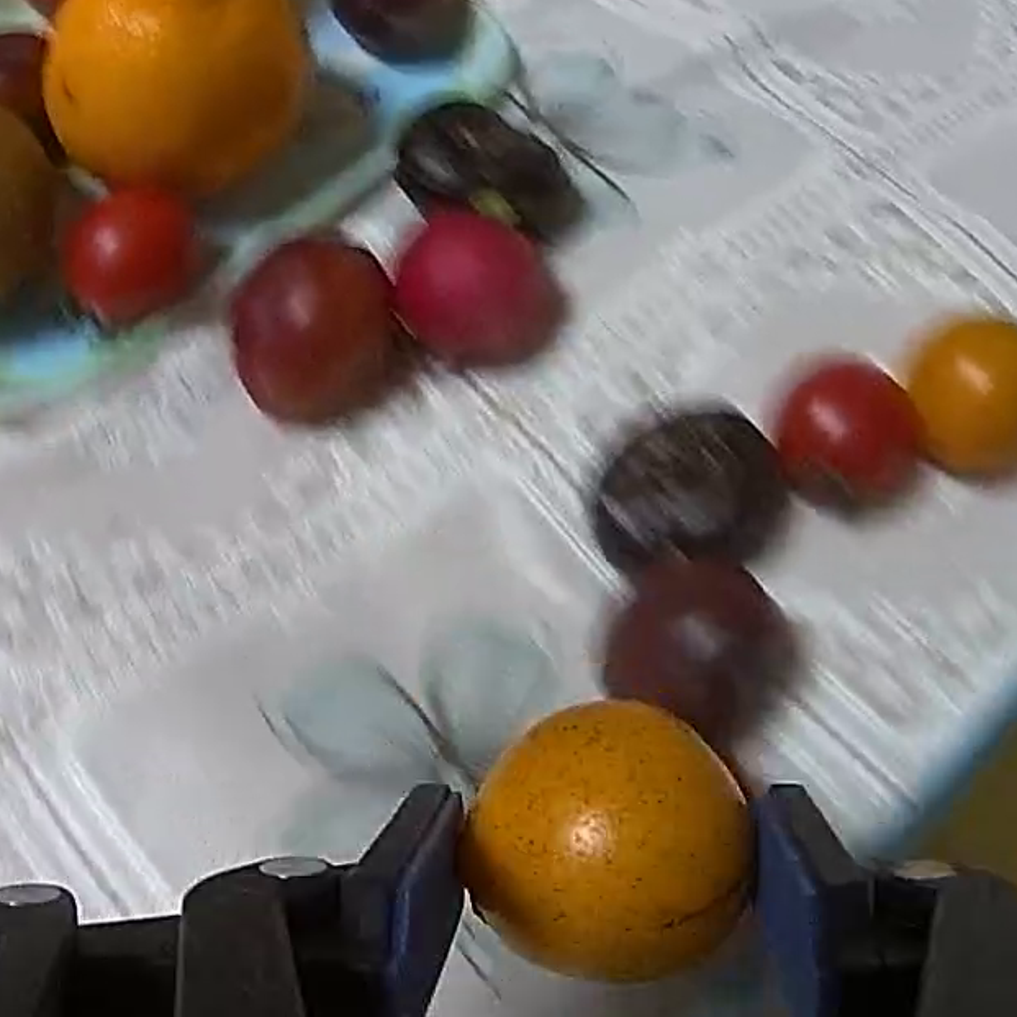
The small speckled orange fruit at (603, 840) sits 5 inches from the camera.
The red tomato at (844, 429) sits 10 inches from the camera.
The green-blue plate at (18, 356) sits 10 inches from the camera.
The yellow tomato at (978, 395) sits 10 inches from the camera.
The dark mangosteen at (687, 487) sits 10 inches from the camera.
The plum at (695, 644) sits 9 inches from the camera.
